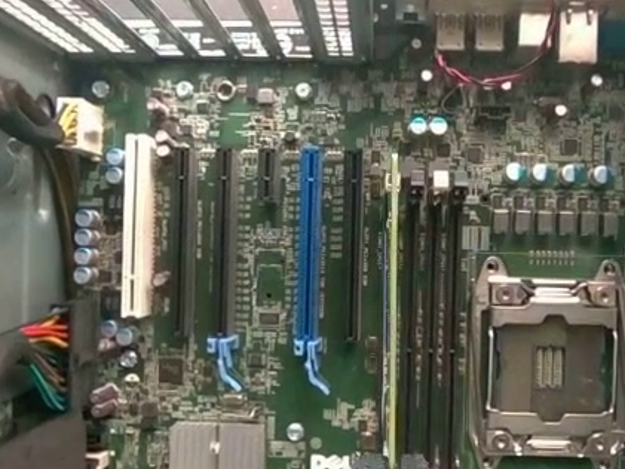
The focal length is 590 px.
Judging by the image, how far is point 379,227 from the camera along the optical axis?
28.2 centimetres

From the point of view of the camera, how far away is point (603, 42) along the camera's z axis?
0.27m

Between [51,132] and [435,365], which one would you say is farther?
[435,365]

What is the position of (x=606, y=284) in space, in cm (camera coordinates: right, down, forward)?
(13.9, 2.4, 26.5)

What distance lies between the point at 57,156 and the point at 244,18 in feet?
0.38

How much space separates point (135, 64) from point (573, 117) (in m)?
0.21

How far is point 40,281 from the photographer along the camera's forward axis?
281mm

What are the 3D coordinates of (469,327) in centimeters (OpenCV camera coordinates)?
(7.5, 4.4, 27.1)

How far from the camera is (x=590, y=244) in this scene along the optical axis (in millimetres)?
270

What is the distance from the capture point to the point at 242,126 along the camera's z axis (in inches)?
11.45

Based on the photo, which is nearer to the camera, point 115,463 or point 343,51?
point 343,51

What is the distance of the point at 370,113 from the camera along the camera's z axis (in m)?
0.28

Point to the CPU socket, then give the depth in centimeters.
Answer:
(545, 362), 26.9 centimeters

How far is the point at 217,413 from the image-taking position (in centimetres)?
28.7

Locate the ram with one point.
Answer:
(394, 309)

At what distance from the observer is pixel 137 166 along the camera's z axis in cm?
28.2

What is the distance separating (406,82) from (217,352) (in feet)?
0.51

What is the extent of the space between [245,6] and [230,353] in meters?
0.16
